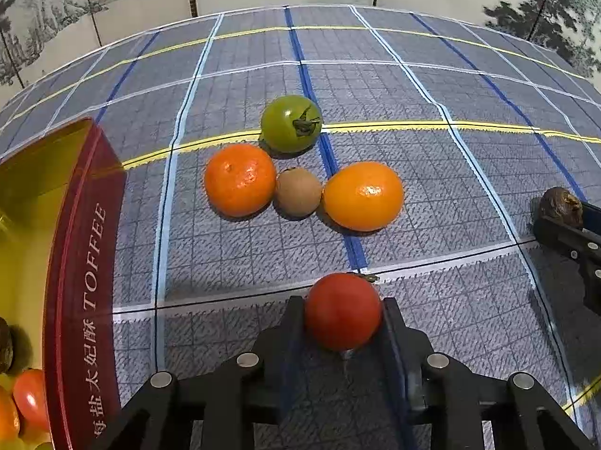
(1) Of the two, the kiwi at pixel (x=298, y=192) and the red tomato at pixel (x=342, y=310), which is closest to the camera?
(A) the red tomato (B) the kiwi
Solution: A
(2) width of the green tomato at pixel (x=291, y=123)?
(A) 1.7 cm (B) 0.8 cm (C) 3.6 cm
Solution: C
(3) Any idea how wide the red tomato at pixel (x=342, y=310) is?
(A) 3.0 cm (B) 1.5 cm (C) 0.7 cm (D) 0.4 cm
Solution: A
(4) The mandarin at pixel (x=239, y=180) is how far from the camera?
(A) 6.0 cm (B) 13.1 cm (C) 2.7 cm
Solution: B
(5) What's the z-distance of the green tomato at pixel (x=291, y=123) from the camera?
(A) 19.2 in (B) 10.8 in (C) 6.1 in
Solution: C
